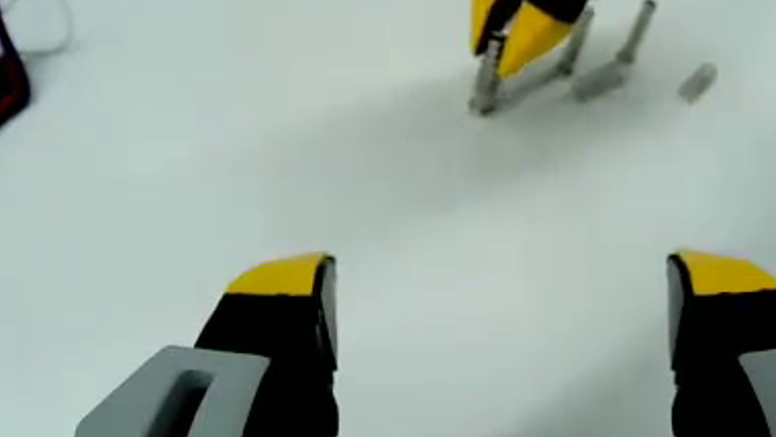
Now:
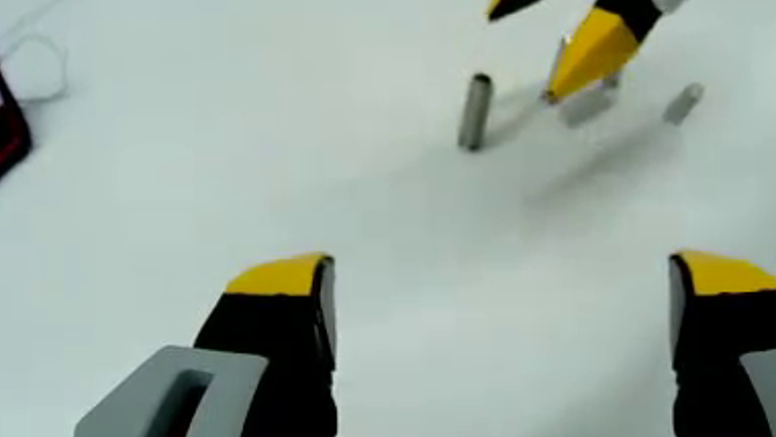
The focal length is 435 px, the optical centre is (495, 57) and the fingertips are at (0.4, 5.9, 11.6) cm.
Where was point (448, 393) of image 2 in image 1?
[444, 374]
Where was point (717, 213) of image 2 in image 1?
[726, 198]
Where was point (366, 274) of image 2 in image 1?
[366, 245]
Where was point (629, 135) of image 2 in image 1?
[640, 114]
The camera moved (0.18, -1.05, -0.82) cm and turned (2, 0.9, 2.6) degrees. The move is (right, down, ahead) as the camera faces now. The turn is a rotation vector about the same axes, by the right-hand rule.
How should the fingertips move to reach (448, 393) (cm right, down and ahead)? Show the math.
Match in image 1: (444, 374)
Lens distortion: too large to triangulate
Depth ≈ 15.4 cm
Right of the camera ≈ -2.2 cm
Down from the camera ≈ 15.3 cm
Offset = (right, down, depth) - fingertips = (-2.2, 15.3, 15.4) - (0.4, 5.9, 11.6) = (-2.6, 9.4, 3.8) cm
Is that point where the fingertips would close? no
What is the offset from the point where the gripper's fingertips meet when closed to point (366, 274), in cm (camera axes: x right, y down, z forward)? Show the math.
Match in image 1: (366, 245)
Lens distortion: too large to triangulate
Depth ≈ 19.8 cm
Right of the camera ≈ -6.7 cm
Down from the camera ≈ 11.3 cm
Offset = (right, down, depth) - fingertips = (-6.7, 11.3, 19.8) - (0.4, 5.9, 11.6) = (-7.1, 5.4, 8.2) cm
Is that point where the fingertips would close? no
